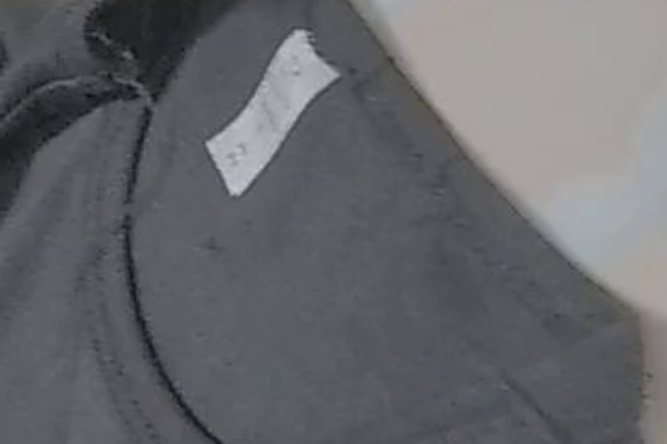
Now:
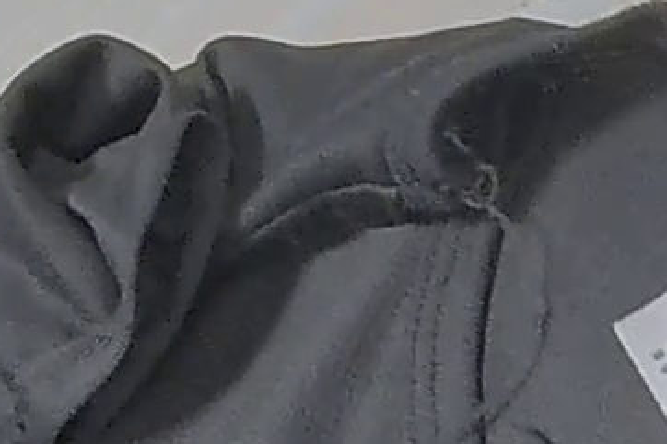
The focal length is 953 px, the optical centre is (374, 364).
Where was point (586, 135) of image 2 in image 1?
[208, 27]
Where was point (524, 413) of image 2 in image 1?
[153, 211]
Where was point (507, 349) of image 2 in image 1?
[149, 177]
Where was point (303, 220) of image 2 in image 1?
[25, 116]
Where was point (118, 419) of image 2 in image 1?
out of view
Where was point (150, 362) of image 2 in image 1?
out of view
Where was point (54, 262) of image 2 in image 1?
out of view
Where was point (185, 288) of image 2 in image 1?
out of view
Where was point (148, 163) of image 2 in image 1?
out of view
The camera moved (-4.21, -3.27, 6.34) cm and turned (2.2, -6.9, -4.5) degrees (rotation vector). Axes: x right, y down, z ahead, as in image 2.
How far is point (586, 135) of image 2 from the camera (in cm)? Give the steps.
In image 1: (208, 27)
Lens distortion: too large to triangulate
Estimated depth ≈ 14.8 cm
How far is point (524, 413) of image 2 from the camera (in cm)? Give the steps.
In image 1: (153, 211)
Lens distortion: small
With the camera's turn undone = (153, 211) rotated by (-2.2, 6.9, 4.5) degrees = (283, 239)
Shift in x = 283 - 524 = -241 px
Pixels from centre = 283 - 374 = -91 px
Depth = (focal length · move right - pixels from centre · move ahead) / shift = (953 · (-4.21) - (-91) · 6.34) / (-241) = (-4012.13 - (-576.94)) / (-241) = -3435.19 / (-241) = 14.3 cm
